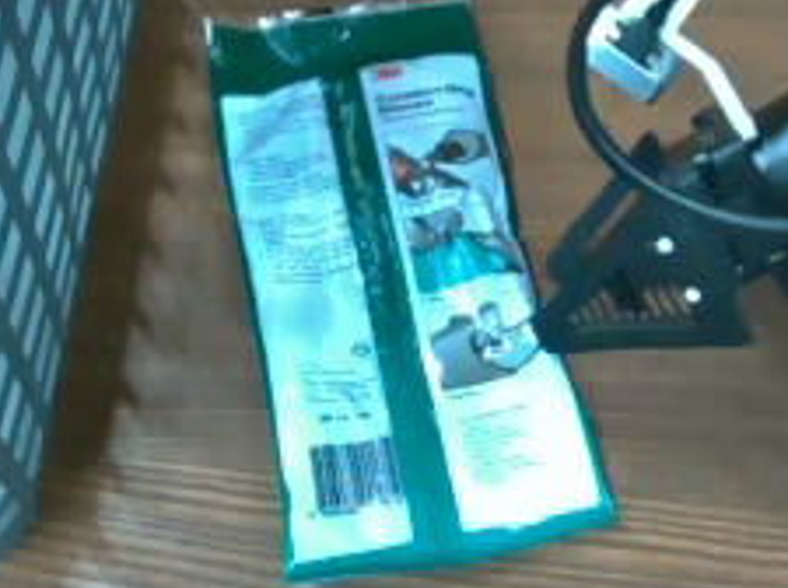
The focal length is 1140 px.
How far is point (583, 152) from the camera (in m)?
0.565
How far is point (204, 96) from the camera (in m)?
0.574
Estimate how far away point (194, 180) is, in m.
0.551
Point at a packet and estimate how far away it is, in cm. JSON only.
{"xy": [429, 421], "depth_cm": 48.3}
